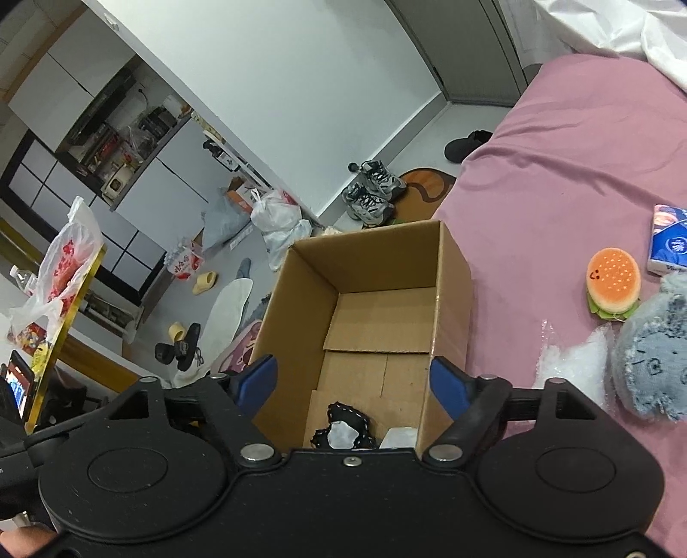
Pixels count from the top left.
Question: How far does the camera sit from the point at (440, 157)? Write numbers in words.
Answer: forty-seven inches

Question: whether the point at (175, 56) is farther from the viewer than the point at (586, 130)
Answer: yes

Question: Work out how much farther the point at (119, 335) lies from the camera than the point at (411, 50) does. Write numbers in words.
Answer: forty-one inches

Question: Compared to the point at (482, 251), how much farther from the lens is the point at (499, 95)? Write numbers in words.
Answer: thirty-two inches

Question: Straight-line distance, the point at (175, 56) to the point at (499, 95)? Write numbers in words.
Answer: fifty-one inches

